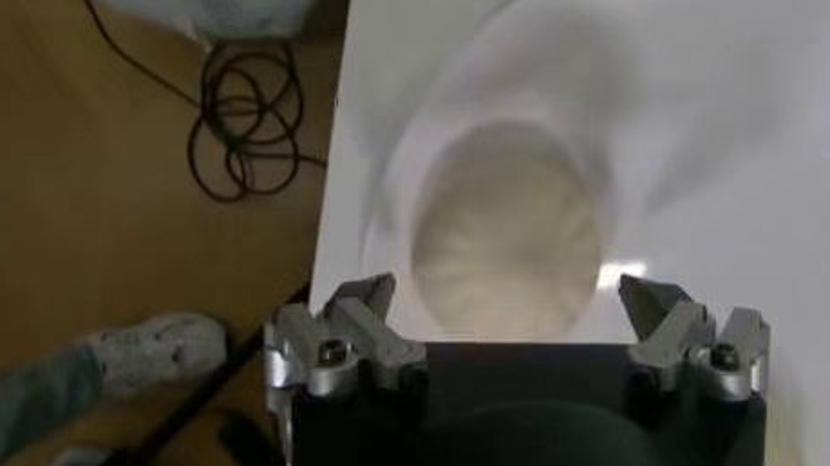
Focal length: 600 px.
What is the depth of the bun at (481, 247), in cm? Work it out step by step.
Physical size ≈ 7.5 cm
Edges: (413, 247), (599, 247)
Size in pixels = 599 − 413 = 186 px
Depth = focal length × physical size ÷ size in pixels = 600 × 7.5 ÷ 186 = 24.2 cm
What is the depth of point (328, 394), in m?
0.141
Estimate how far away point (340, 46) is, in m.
1.059
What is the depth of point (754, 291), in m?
0.271
